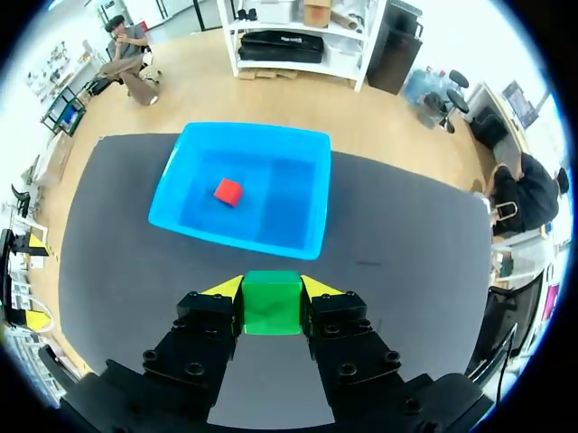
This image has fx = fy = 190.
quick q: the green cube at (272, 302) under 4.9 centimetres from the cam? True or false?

False

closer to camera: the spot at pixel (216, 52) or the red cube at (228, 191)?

red cube at (228, 191)

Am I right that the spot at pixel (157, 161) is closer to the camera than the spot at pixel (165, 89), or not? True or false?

True

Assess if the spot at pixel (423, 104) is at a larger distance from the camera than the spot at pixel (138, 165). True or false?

True

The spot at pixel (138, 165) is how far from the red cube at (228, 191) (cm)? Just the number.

25.2

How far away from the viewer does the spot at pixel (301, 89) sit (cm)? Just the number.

131.4

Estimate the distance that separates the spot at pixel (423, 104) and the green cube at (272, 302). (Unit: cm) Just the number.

195.3

